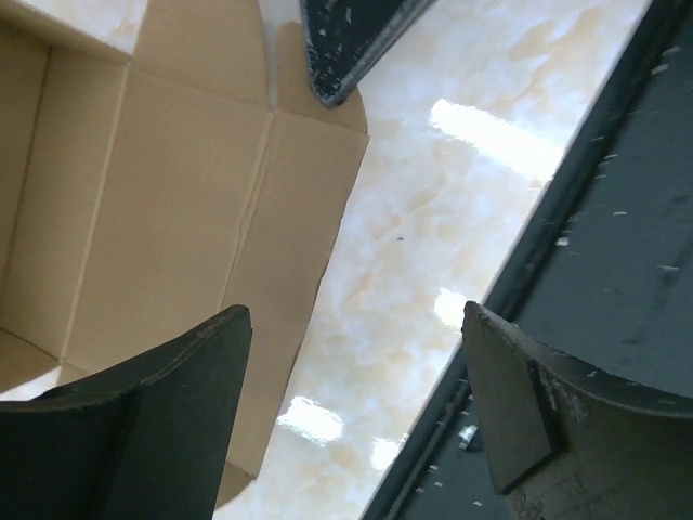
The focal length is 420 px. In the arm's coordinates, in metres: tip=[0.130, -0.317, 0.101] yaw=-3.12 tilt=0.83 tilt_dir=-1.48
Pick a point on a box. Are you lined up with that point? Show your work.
Box: at (169, 197)
Going straight down, the gripper lands at: (368, 287)
Gap right in the image ≈ -0.108 m
Gap up in the image ≈ 0.051 m
Image right, in the arm's axes = (cos(yaw), sin(yaw)) = (cos(-3.12), sin(-3.12)) = (-1.000, -0.022)
Image up, in the arm's axes = (-sin(yaw), cos(yaw)) = (0.022, -1.000)
Move = gap right * image right + gap up * image up = -0.108 * (-1.000, -0.022) + 0.051 * (0.022, -1.000) = (0.109, -0.049) m
Target = tip + move = (0.130, -0.317) + (0.109, -0.049) = (0.239, -0.366) m
Distance to move = sqrt(0.109^2 + (-0.049)^2) = 0.120 m
Lined up (within 0.02 m)? 0.120 >= 0.02, so no
